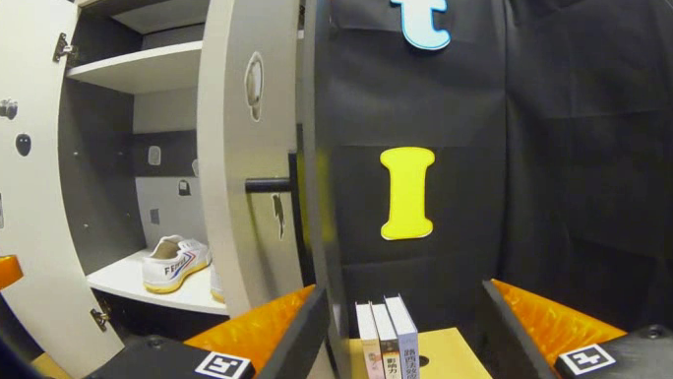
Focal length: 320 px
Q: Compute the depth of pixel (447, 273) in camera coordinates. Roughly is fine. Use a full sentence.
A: Pixel (447, 273) sits 1.01 meters from the camera.
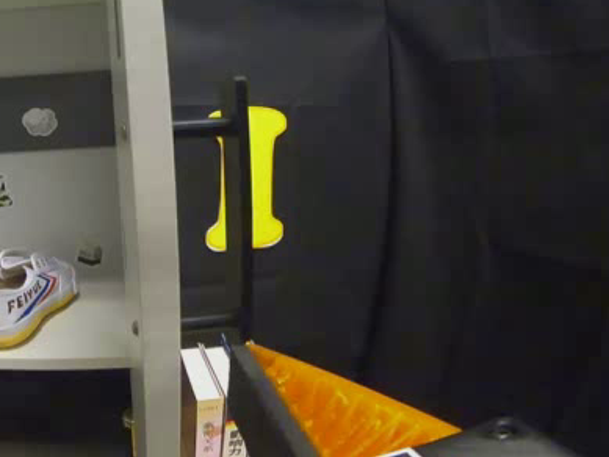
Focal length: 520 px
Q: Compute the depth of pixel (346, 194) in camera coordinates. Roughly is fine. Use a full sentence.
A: Pixel (346, 194) sits 1.13 meters from the camera.
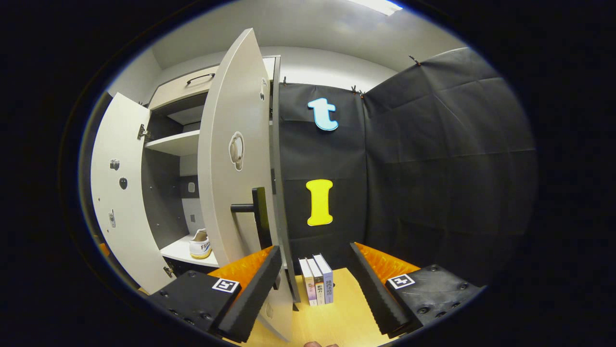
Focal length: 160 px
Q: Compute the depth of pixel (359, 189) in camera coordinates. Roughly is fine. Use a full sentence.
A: Pixel (359, 189) sits 1.02 meters from the camera.
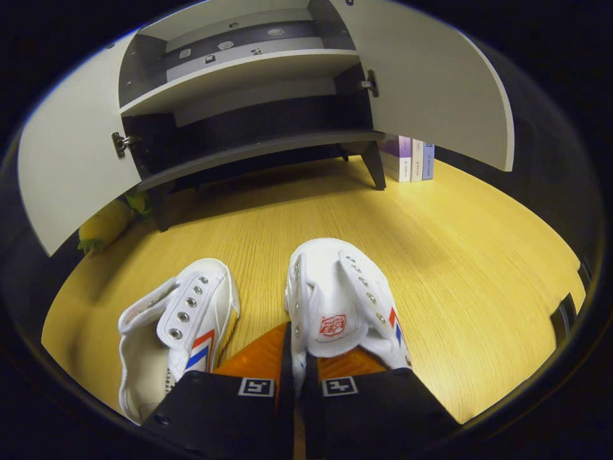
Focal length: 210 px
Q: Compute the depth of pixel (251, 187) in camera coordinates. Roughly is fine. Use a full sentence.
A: Pixel (251, 187) sits 0.51 meters from the camera.
